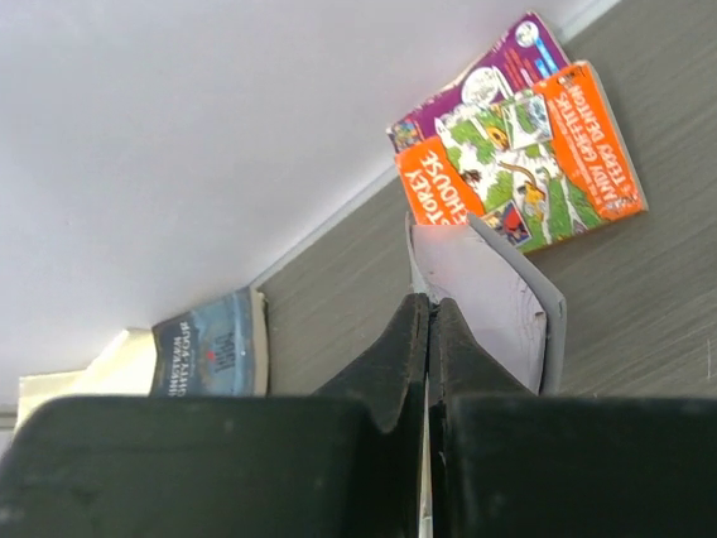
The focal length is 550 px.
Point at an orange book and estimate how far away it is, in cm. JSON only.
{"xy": [525, 166], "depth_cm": 46.7}
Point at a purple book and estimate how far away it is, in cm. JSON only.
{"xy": [525, 58], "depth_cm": 51.5}
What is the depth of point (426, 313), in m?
0.129
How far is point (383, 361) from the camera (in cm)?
9.6
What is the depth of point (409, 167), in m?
0.517
